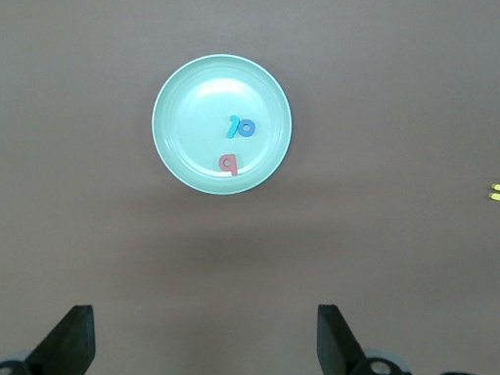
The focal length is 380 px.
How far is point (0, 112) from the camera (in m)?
0.566
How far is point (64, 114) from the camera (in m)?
0.564
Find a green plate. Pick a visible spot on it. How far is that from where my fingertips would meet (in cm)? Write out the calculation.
Where the fingertips would meet: at (207, 313), depth ≈ 16.4 cm
Green plate: at (222, 112), depth ≈ 55.2 cm
Forward = object depth - fingertip depth = 55.2 - 16.4 = 38.8 cm
Right of the fingertips ≈ -0.2 cm
Down from the fingertips ≈ -14.6 cm
Straight-line distance = √(forward² + right² + down²) = √(38.8² + (-0.2)² + (-14.6)²) = 41.5 cm
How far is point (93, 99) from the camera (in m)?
0.559
